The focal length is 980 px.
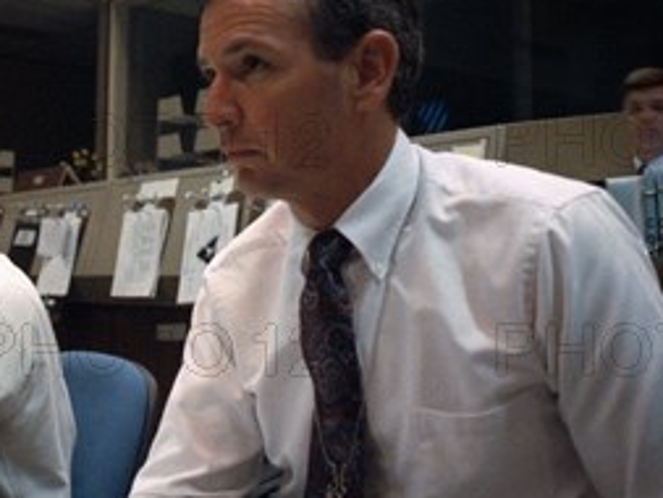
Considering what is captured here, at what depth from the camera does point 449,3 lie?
4.45 metres

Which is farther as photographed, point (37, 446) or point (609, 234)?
point (37, 446)

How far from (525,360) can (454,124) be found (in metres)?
3.05

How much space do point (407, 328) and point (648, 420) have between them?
26cm

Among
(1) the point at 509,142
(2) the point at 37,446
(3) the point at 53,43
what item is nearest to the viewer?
(2) the point at 37,446

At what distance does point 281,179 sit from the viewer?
1112 millimetres

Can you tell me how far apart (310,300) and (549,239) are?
27cm

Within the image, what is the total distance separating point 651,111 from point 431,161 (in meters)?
2.13

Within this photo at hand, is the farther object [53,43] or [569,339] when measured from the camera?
[53,43]

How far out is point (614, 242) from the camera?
40.8 inches

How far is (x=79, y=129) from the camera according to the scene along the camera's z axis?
6.43 m

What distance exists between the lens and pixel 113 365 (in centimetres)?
170

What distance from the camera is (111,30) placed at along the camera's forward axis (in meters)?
4.91

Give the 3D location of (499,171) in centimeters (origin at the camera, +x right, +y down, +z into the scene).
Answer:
(19, -9, 115)

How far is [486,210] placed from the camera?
1.10 m

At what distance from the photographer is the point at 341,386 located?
107 cm

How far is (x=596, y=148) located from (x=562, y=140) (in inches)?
3.9

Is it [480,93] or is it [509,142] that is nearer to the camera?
[509,142]

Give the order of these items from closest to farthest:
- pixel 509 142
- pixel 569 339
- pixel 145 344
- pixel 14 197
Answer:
pixel 569 339 → pixel 509 142 → pixel 145 344 → pixel 14 197

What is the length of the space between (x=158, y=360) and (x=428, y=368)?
211 centimetres

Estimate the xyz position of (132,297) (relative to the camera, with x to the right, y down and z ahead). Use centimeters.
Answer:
(-60, 15, 292)

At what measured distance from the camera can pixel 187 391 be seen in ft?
3.82

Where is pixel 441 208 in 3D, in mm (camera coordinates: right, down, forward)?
(123, -47, 1123)
